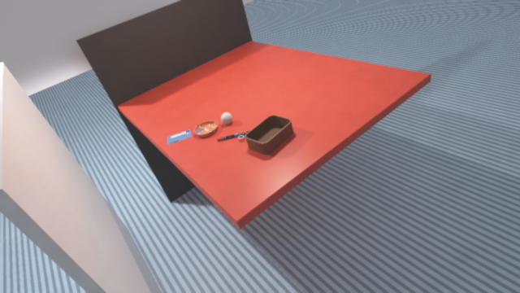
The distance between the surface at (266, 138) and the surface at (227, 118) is 182 millimetres.
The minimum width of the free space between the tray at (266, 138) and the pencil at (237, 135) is 14 millimetres.
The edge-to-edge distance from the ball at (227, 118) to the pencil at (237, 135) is 74 millimetres.
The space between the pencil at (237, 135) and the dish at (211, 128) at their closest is 44 millimetres.
